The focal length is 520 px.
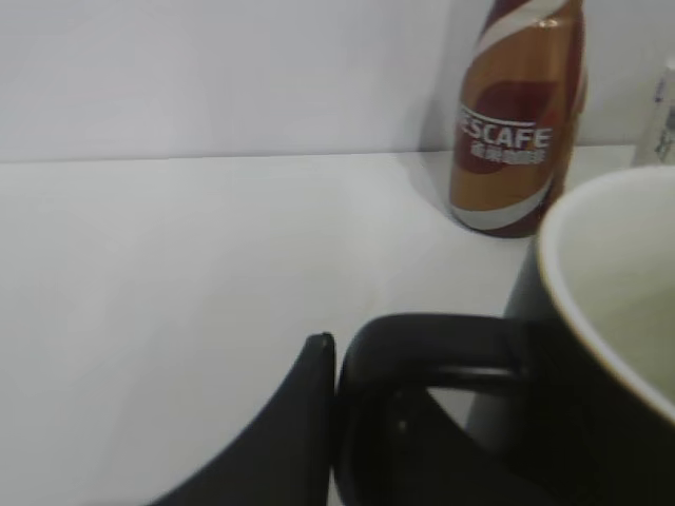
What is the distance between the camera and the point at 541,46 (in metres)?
0.215

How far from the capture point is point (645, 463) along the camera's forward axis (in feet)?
0.217

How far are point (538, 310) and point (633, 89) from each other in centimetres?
31.1

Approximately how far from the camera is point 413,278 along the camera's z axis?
241 millimetres

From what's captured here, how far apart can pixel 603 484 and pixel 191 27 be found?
296mm

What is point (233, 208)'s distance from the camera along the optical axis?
0.295 m

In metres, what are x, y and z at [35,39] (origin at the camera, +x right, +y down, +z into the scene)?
(-0.172, -0.112, 0.299)

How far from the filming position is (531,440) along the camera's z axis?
8.3 cm

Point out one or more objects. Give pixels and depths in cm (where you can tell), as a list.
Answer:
- Nescafe bottle (518,115): 22.7 cm
- handle (434,357): 8.0 cm
- cup (617,349)

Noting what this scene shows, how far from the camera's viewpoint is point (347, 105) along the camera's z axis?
0.326 meters

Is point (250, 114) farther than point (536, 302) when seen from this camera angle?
Yes

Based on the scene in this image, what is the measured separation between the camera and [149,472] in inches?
6.56

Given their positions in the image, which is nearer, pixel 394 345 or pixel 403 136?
pixel 394 345

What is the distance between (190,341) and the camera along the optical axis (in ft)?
0.697

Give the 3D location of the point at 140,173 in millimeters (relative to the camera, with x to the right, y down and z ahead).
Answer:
(-124, -39, 329)

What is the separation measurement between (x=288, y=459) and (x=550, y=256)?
50mm

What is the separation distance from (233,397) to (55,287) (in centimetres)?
11.3

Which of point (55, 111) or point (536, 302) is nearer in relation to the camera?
point (536, 302)
